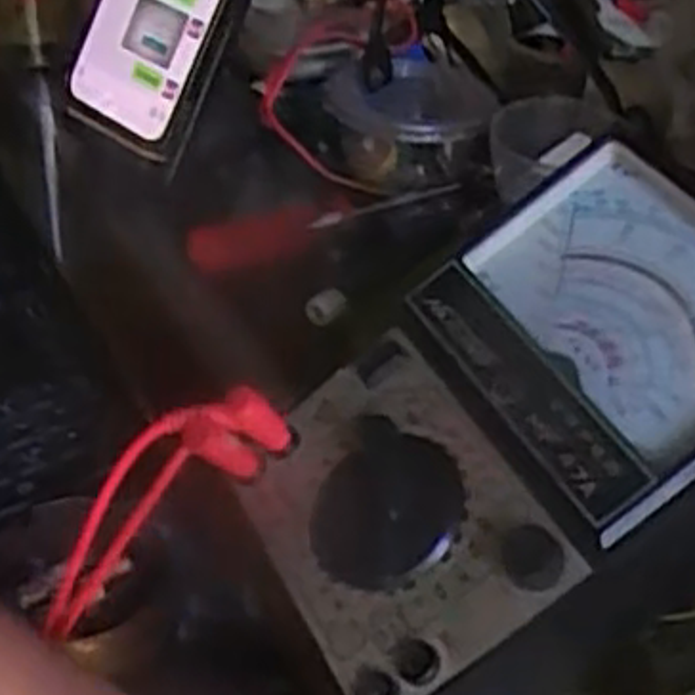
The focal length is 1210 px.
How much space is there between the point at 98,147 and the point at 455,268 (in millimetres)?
268

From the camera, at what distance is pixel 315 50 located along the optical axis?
61.2 cm

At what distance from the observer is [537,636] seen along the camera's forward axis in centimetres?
30.8

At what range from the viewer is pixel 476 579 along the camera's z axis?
317 mm

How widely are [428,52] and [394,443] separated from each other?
320 millimetres

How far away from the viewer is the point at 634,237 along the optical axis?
1.147 feet

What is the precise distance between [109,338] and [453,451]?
11.39 inches

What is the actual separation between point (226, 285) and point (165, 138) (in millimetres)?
72

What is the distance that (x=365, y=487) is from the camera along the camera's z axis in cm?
34.8

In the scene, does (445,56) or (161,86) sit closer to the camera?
(161,86)

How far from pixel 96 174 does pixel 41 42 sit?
0.431 feet

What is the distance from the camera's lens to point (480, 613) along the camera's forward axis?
0.310 m

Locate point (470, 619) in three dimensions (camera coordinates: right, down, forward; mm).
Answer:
(31, 69, 311)

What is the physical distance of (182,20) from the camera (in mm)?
539

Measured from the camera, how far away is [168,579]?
51.7cm

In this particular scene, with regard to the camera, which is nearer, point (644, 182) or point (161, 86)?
point (644, 182)

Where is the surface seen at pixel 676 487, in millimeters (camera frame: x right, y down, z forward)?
(80, 34, 296)

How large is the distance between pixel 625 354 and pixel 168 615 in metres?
0.275

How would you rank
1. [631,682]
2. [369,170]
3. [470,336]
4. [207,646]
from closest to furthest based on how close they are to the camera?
[470,336] → [631,682] → [207,646] → [369,170]

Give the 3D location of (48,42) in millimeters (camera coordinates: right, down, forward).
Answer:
(-164, -167, 663)

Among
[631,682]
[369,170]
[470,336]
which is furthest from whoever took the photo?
[369,170]

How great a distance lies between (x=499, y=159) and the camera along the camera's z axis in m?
0.551
